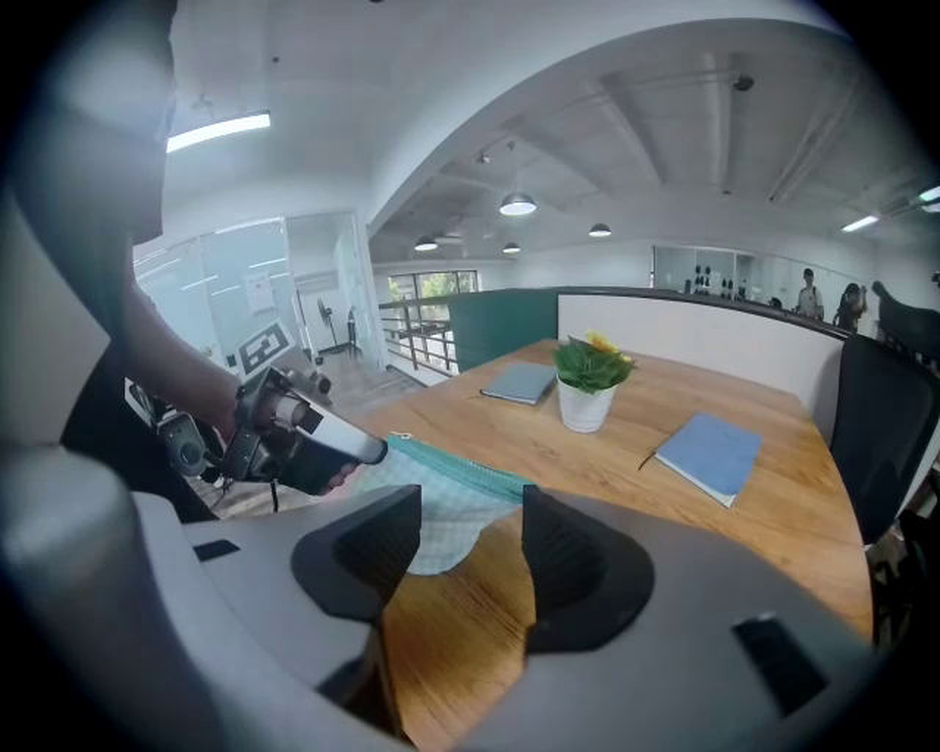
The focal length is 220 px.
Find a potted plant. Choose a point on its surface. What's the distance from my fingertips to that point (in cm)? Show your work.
Where the fingertips would meet: pixel (458, 480), depth ≈ 10.7 cm
Potted plant: pixel (592, 366), depth ≈ 34.0 cm
Ahead = object depth - fingertip depth = 34.0 - 10.7 = 23.3 cm
Right of the fingertips ≈ 20.6 cm
Down from the fingertips ≈ -6.8 cm
Total distance = sqrt(ahead^2 + right^2 + down^2) = sqrt(23.3^2 + 20.6^2 + (-6.8)^2) = 31.8 cm
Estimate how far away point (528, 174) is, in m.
3.053
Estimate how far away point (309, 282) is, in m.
3.200
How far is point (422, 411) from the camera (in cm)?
51.9
